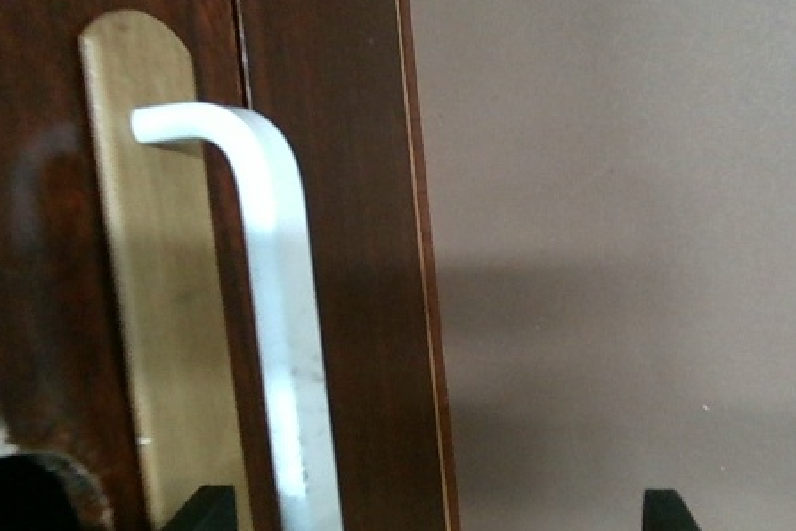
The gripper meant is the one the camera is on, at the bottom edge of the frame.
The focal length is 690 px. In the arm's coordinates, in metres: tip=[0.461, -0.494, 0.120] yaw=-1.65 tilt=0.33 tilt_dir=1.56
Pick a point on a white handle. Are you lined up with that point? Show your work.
White handle: at (260, 159)
Where the gripper would land: (560, 381)
Gap right in the image ≈ -0.024 m
Gap up in the image ≈ 0.086 m
Image right, in the arm's axes = (cos(yaw), sin(yaw)) = (cos(-1.65), sin(-1.65)) = (-0.079, -0.997)
Image up, in the arm's axes = (-sin(yaw), cos(yaw)) = (0.997, -0.079)
Move = gap right · image right + gap up · image up = -0.024 · (-0.079, -0.997) + 0.086 · (0.997, -0.079) = (0.088, 0.017) m
New position = tip + move = (0.461, -0.494) + (0.088, 0.017) = (0.549, -0.477) m
Length of the move = √(0.088² + 0.017²) = 0.090 m
Lined up (within 0.02 m)? 0.090 ≥ 0.02, so no
